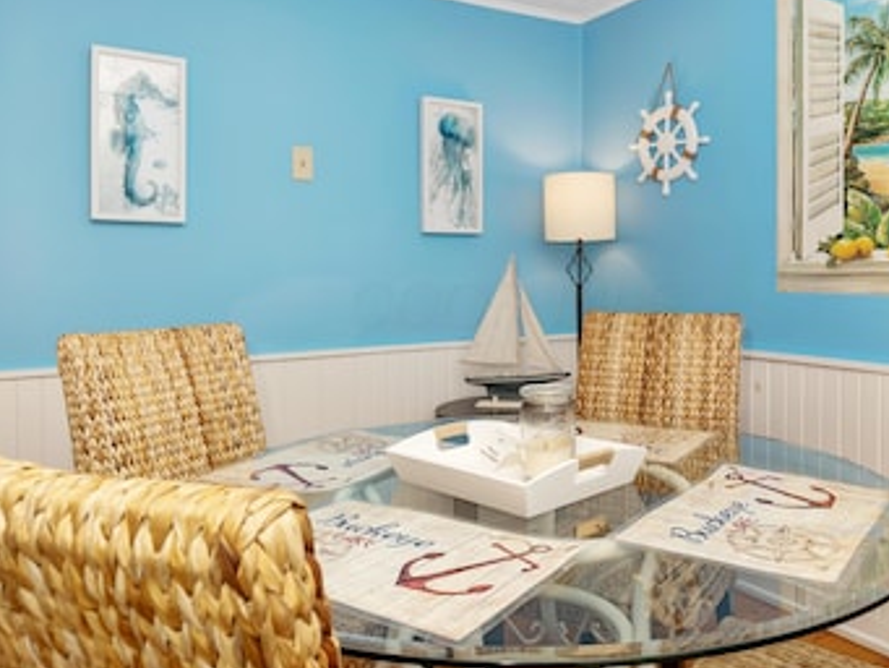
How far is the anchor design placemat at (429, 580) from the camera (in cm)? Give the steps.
Opposite edges: (309, 514), (569, 565)
Physical size ≈ 37.0 cm
Size in the image = sqrt((569 - 309)^2 + (565 - 514)^2) = 265 px
Focal length ≈ 820 px
Depth = focal length * physical size / size in the image = 820 * 37.0 / 265 = 114.5 cm
